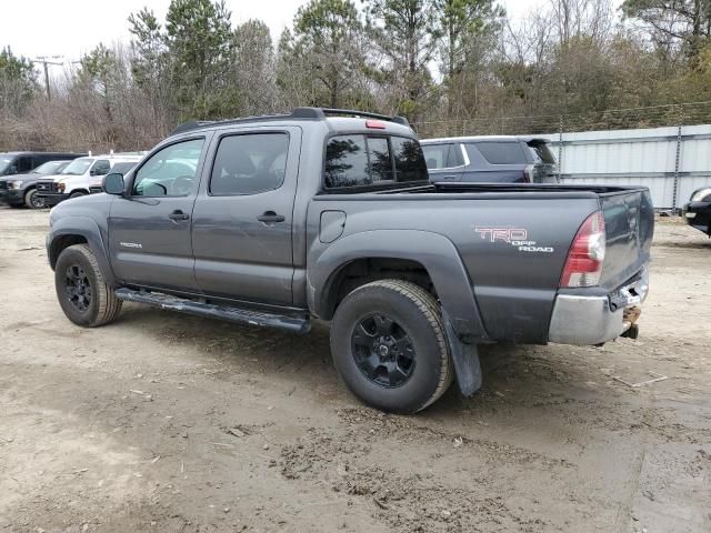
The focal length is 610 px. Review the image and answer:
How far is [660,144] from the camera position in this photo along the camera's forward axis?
52.6 ft

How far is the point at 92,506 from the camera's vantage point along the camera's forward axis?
2.99 meters

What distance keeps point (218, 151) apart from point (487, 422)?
288cm

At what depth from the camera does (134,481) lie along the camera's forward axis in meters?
3.22

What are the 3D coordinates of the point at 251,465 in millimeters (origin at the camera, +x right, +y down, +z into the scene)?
(-574, 1101, 3389)

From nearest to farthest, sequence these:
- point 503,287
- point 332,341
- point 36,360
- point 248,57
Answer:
point 503,287 → point 332,341 → point 36,360 → point 248,57

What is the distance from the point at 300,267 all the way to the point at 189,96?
29.6m

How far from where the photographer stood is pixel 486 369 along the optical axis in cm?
483

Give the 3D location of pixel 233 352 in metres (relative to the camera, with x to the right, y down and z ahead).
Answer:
(-1.06, 0.75, 5.34)

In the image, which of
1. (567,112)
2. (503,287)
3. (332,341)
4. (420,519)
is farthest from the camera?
(567,112)

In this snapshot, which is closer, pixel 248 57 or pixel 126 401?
pixel 126 401

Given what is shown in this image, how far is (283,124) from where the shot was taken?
4.54 m

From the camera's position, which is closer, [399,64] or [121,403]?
[121,403]

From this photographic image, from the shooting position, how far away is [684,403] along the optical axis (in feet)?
13.6

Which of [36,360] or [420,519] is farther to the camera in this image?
[36,360]

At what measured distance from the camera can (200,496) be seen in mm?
3076

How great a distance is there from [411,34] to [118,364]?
79.5ft

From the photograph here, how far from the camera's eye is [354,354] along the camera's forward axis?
409 centimetres

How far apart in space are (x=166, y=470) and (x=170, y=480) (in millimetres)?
119

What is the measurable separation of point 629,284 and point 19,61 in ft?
176

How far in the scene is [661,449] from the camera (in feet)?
11.6

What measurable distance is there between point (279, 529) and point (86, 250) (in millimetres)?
4093

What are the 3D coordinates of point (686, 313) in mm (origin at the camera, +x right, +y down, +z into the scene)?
(3446, 492, 6398)
